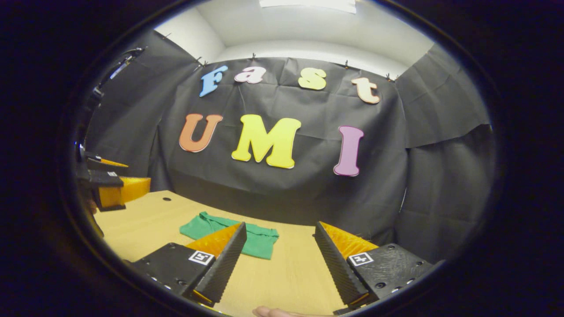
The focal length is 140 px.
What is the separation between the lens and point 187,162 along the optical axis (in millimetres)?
730

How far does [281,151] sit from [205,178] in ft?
1.528

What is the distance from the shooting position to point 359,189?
0.689m

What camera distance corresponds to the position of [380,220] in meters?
0.615

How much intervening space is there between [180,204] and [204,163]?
1.046 ft

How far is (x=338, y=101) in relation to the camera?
0.773 m

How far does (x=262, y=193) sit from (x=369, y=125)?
75.9cm

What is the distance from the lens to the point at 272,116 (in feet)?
2.533

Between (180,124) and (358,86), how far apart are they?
1.311m

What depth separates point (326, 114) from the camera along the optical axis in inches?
29.98

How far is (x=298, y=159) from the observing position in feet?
2.382

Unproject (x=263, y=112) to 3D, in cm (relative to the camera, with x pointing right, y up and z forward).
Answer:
(-11.9, 33.6, 77.9)

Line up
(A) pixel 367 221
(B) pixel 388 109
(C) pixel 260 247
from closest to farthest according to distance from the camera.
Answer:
(C) pixel 260 247, (A) pixel 367 221, (B) pixel 388 109

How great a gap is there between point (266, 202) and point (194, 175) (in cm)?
47.0

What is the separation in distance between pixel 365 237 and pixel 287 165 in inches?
27.41

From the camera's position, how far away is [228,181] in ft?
2.361

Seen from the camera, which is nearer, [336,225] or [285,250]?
[285,250]

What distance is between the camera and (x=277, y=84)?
0.815 meters

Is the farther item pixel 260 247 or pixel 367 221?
pixel 367 221

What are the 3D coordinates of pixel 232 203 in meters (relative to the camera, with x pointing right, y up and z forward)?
(-0.287, -0.260, 0.728)

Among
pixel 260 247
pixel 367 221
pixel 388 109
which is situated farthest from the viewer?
pixel 388 109

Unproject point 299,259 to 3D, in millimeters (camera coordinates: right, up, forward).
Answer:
(59, -397, 390)

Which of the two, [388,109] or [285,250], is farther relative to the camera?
[388,109]
